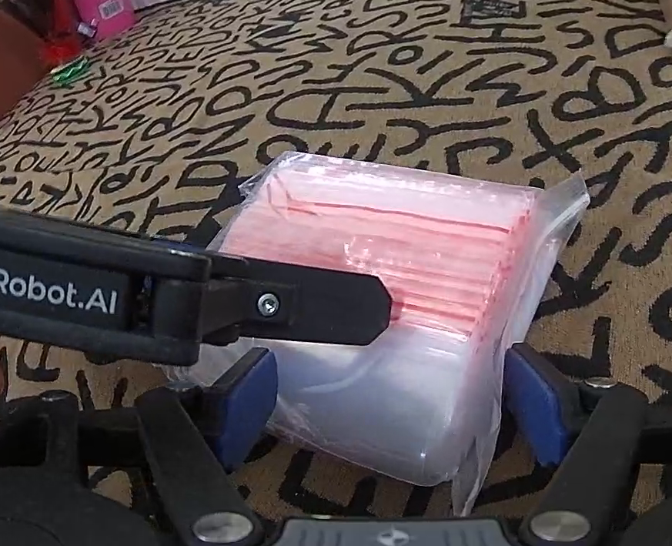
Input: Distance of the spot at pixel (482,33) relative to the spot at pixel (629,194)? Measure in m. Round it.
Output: 0.16 m
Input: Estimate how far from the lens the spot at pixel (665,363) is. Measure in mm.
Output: 138 mm
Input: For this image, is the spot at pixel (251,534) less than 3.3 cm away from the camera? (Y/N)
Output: N
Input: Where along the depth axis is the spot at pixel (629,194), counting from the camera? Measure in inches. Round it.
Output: 7 in
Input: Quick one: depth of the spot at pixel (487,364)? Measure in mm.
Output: 133 mm
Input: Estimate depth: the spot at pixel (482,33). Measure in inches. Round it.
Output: 12 in
